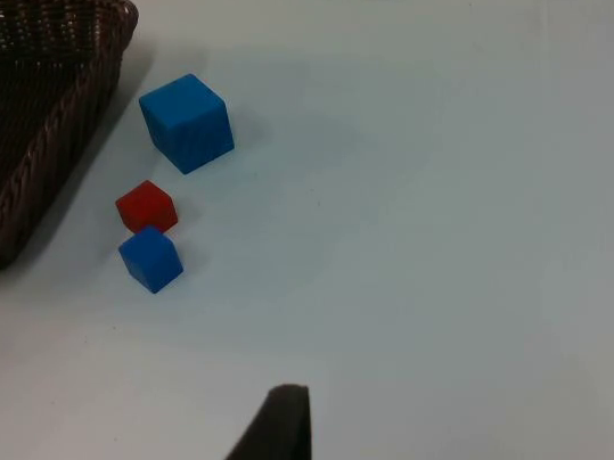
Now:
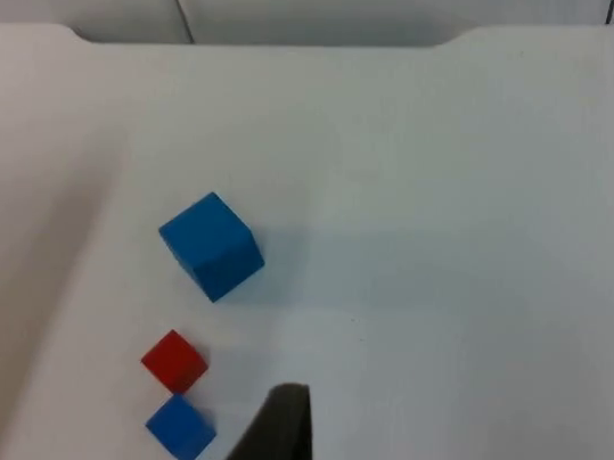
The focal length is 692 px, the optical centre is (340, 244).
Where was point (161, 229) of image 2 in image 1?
[141, 99]
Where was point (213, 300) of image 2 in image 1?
[185, 172]
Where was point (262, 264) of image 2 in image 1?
[232, 147]
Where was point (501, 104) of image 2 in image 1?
[451, 40]
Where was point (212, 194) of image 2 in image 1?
[190, 74]
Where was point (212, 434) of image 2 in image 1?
[179, 269]
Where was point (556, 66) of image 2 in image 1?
[499, 16]
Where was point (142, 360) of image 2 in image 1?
[117, 202]
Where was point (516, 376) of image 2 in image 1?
[456, 231]
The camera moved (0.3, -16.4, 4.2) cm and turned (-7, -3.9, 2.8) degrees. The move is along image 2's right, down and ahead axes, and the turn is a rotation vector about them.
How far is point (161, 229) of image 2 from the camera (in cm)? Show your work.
Same point in image 1: (141, 99)
Lens distortion: small
Corrected for the turn = (141, 99) rotated by (7, 3.9, -2.8) degrees = (177, 20)
Shift in y = 20 - 229 = -209 px
Pixels from centre = 20 - 244 = -224 px
Depth = (focal length * move down - pixels from centre * move ahead) / shift = (692 * (-16.4) - (-224) * 4.2) / (-209) = (-11348.8 - (-940.8)) / (-209) = -10408 / (-209) = 49.8 cm
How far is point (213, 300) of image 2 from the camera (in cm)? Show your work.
Same point in image 1: (185, 172)
Lens distortion: small
Corrected for the turn = (185, 172) rotated by (7, 3.9, -2.8) degrees = (226, 93)
Shift in y = 93 - 300 = -207 px
Pixels from centre = 93 - 244 = -151 px
Depth = (focal length * move down - pixels from centre * move ahead) / shift = (692 * (-16.4) - (-151) * 4.2) / (-207) = (-11348.8 - (-634.2)) / (-207) = -10714.6 / (-207) = 51.8 cm
